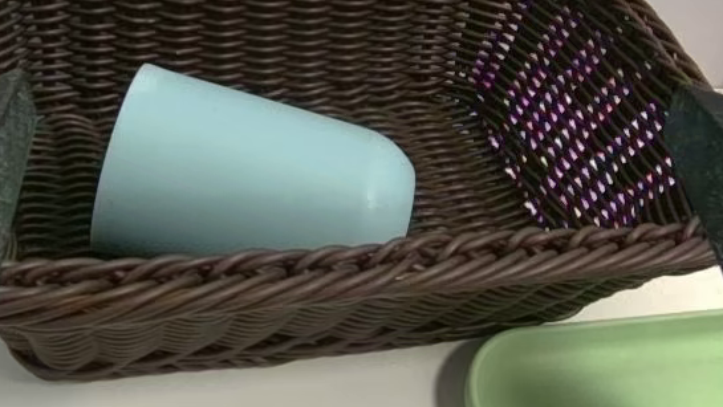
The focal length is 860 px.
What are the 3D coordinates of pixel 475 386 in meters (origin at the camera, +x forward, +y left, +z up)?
(0.328, -0.041, -0.067)

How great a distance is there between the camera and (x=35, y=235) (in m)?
0.328

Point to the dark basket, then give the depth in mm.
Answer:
[256, 284], 229 mm

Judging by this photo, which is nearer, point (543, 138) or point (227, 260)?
point (227, 260)

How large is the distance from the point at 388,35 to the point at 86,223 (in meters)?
0.170

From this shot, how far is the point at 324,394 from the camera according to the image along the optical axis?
0.325 m

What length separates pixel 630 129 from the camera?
1.190 ft

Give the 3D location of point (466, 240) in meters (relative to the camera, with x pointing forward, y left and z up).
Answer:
(0.257, -0.030, -0.010)

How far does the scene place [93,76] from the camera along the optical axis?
1.228ft

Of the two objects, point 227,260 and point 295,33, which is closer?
point 227,260

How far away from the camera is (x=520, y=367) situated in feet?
1.146

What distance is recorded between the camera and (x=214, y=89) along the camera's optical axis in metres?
0.297

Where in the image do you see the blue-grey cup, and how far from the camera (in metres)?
[243,170], 0.282 metres

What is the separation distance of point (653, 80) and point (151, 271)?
226 millimetres

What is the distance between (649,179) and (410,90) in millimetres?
134

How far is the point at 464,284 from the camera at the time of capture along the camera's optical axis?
253 millimetres

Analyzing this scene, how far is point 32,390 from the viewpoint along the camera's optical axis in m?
0.296

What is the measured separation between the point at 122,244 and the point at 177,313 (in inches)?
2.94

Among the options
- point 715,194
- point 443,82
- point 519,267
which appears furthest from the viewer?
point 443,82
